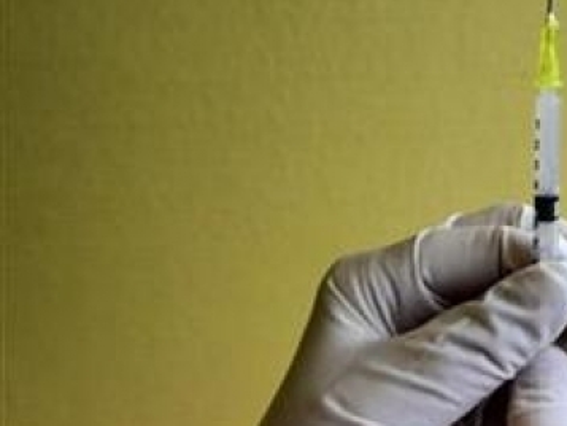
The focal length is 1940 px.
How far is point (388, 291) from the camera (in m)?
0.600
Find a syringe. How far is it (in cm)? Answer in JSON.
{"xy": [547, 100], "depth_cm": 55.2}
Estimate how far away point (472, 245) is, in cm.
60.5
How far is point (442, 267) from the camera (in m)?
0.604
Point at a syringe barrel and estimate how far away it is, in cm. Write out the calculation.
Location: (547, 142)
Edge pixels: (547, 194), (548, 89)
Size in the image = sqrt((548 - 547)^2 + (194 - 89)^2) = 105 px
Real size: about 3.0 cm
Depth = focal length * real size / size in the image = 1940 * 3.0 / 105 = 55.4 cm
